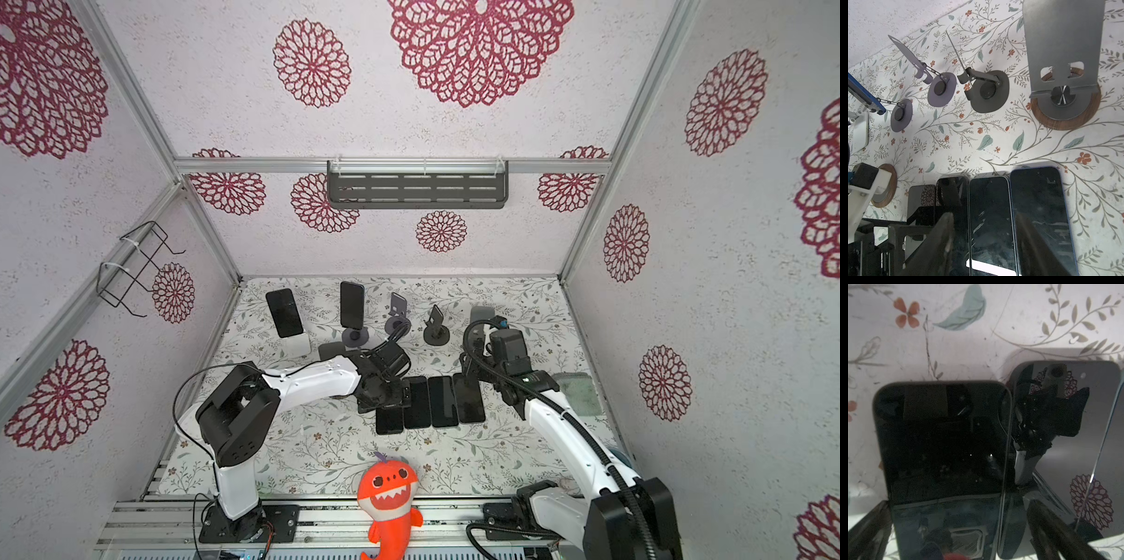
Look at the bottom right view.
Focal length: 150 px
Estimate the camera's range to the black phone near 943,451.
A. 7 inches
B. 3 inches
C. 5 inches
=> B.
On which side, left or right, of the fingers is the black phone near 943,451?
A. left
B. right
=> A.
